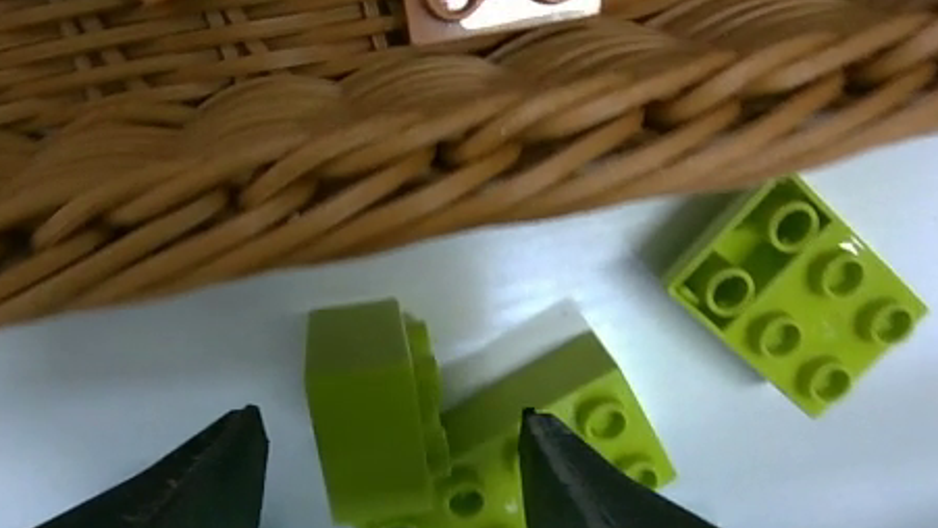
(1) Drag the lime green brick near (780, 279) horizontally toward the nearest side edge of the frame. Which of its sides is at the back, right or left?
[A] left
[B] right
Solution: A
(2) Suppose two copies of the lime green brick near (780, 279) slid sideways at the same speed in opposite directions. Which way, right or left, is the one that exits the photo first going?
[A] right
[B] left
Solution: A
